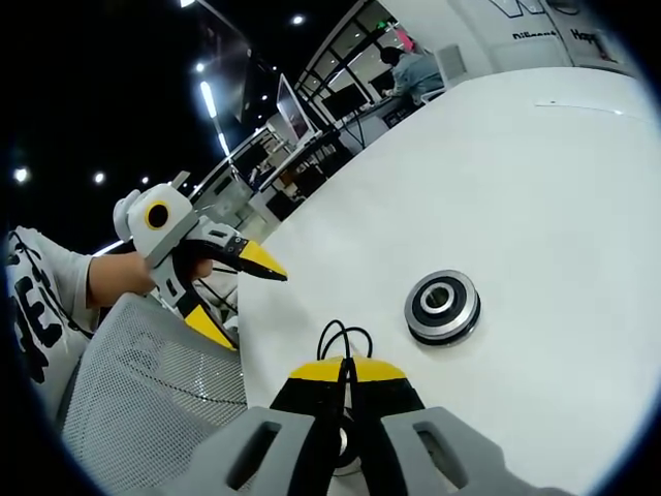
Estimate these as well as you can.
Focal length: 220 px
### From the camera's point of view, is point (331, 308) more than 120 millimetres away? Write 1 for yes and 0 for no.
1

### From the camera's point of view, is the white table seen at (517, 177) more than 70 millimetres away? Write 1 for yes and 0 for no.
1

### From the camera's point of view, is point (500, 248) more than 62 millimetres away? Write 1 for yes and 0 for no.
1

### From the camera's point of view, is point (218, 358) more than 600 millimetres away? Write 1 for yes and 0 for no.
0

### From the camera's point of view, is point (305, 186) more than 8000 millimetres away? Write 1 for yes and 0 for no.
0

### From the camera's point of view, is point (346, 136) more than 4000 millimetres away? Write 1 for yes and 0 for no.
0

